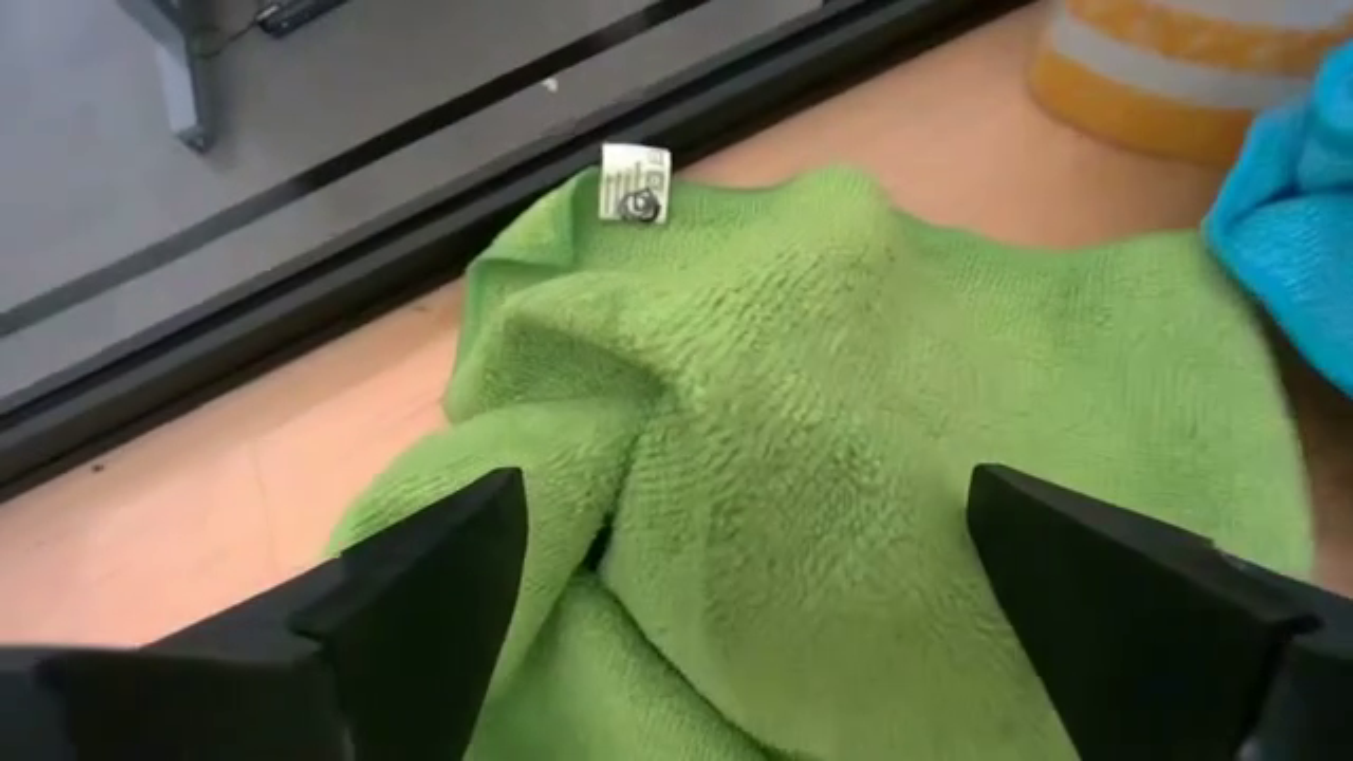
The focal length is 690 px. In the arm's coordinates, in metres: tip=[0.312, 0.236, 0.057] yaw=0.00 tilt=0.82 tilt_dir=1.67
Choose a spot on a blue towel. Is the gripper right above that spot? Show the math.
Blue towel: at (1280, 220)
Going straight down, the gripper lands at: (745, 512)
Gap right in the image ≈ 0.120 m
Gap up in the image ≈ 0.067 m
Image right, in the arm's axes = (cos(yaw), sin(yaw)) = (cos(0.00), sin(0.00)) = (1.000, 0.000)
Image up, in the arm's axes = (-sin(yaw), cos(yaw)) = (0.000, 1.000)
Move = gap right × image right + gap up × image up = 0.120 × (1.000, 0.000) + 0.067 × (0.000, 1.000) = (0.120, 0.067) m
Goal = tip + move = (0.312, 0.236) + (0.120, 0.067) = (0.432, 0.303) m
Distance to move = √(0.120² + 0.067²) = 0.137 m
Lined up (within 0.02 m)? 0.137 ≥ 0.02, so no
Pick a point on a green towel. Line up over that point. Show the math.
Green towel: at (749, 373)
Going straight down, the gripper lands at: (745, 512)
Gap right in the image ≈ 0.002 m
Gap up in the image ≈ 0.021 m
Image right, in the arm's axes = (cos(yaw), sin(yaw)) = (cos(0.00), sin(0.00)) = (1.000, 0.000)
Image up, in the arm's axes = (-sin(yaw), cos(yaw)) = (0.000, 1.000)
Move = gap right × image right + gap up × image up = 0.002 × (1.000, 0.000) + 0.021 × (0.000, 1.000) = (0.002, 0.021) m
Goal = tip + move = (0.312, 0.236) + (0.002, 0.021) = (0.314, 0.257) m
Distance to move = √(0.002² + 0.021²) = 0.021 m
Lined up before the move (within 0.02 m)? 0.021 ≥ 0.02, so no
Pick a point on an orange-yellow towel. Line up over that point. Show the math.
Orange-yellow towel: at (1157, 70)
Going straight down, the gripper lands at: (745, 512)
Gap right in the image ≈ 0.112 m
Gap up in the image ≈ 0.120 m
Image right, in the arm's axes = (cos(yaw), sin(yaw)) = (cos(0.00), sin(0.00)) = (1.000, 0.000)
Image up, in the arm's axes = (-sin(yaw), cos(yaw)) = (0.000, 1.000)
Move = gap right × image right + gap up × image up = 0.112 × (1.000, 0.000) + 0.120 × (0.000, 1.000) = (0.112, 0.120) m
Goal = tip + move = (0.312, 0.236) + (0.112, 0.120) = (0.424, 0.356) m
Distance to move = √(0.112² + 0.120²) = 0.164 m
Lined up before the move (within 0.02 m)? 0.164 ≥ 0.02, so no
